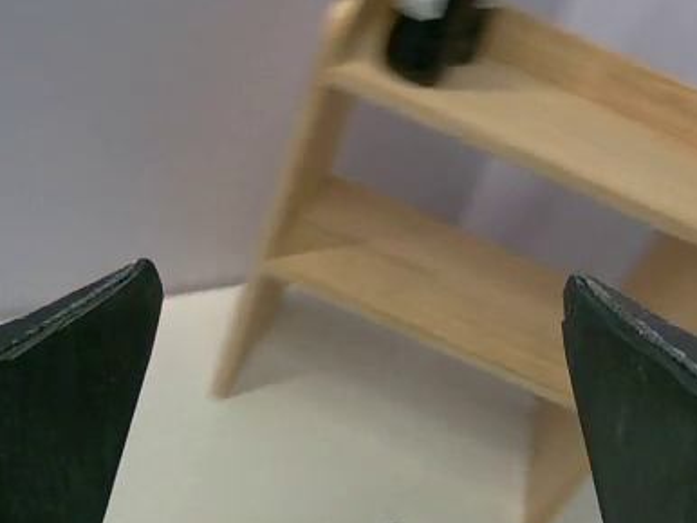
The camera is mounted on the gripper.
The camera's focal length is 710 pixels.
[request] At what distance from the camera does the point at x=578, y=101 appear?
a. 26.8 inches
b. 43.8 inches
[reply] a
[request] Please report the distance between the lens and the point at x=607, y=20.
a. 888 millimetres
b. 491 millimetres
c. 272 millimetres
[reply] a
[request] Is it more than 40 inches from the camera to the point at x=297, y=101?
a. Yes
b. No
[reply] b
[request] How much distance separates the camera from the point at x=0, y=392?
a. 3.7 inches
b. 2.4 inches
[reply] a
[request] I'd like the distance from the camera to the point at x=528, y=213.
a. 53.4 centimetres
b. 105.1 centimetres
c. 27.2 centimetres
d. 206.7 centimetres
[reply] b
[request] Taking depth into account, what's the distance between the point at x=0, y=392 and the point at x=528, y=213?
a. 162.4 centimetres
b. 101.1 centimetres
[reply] b
